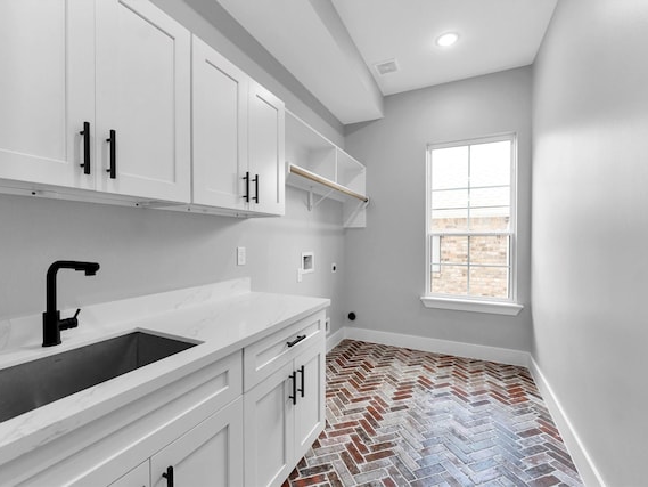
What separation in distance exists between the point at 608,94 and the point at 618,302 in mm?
1001

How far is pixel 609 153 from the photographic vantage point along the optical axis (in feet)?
4.95

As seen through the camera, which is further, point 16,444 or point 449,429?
point 449,429

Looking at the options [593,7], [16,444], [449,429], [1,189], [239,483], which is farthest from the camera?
[449,429]

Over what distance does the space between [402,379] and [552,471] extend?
4.24ft

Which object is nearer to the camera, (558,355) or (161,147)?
(161,147)

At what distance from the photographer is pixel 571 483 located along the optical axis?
175 cm

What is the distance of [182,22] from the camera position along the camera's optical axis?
70.8 inches

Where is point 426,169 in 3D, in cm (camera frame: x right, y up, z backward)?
(121, 88, -369)

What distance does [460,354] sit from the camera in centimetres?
355

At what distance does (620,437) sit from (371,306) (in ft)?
8.88

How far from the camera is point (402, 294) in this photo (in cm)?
384

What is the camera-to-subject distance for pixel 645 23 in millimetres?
1213

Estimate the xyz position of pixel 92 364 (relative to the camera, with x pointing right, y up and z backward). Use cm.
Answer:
(-94, -49, -125)

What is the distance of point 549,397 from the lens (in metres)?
2.46

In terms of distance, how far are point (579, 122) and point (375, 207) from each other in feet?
7.45

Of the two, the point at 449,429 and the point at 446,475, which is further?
the point at 449,429

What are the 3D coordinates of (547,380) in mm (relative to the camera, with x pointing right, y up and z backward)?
(1854, -1135, -2597)

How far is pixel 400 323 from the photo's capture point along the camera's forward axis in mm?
3852

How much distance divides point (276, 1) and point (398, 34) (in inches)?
50.0

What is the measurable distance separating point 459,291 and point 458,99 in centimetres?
219

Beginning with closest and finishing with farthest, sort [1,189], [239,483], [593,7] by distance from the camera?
1. [1,189]
2. [239,483]
3. [593,7]

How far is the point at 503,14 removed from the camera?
2.56m
